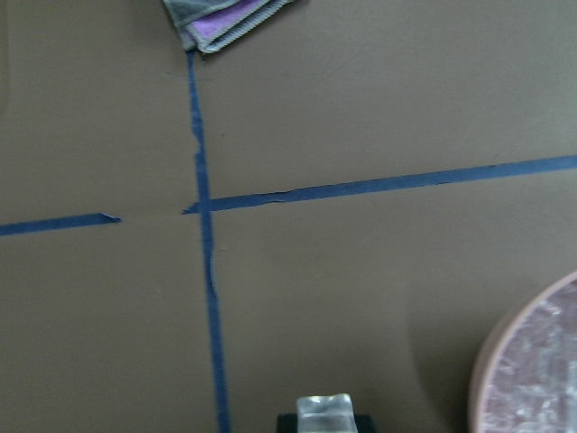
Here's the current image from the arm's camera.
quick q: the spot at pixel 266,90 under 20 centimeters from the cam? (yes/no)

no

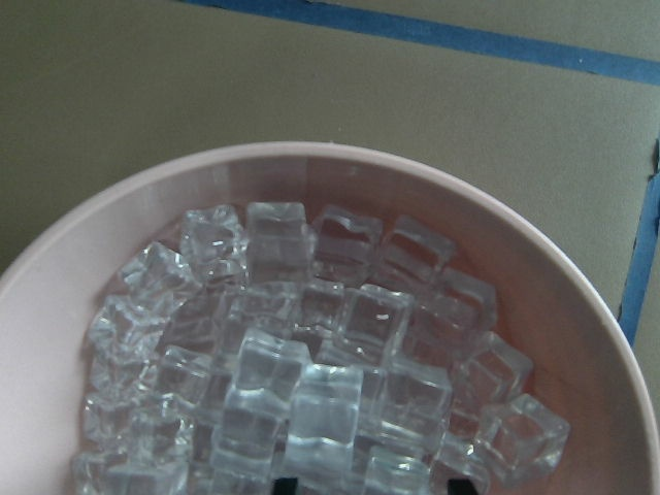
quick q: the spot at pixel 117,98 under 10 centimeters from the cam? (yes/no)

no

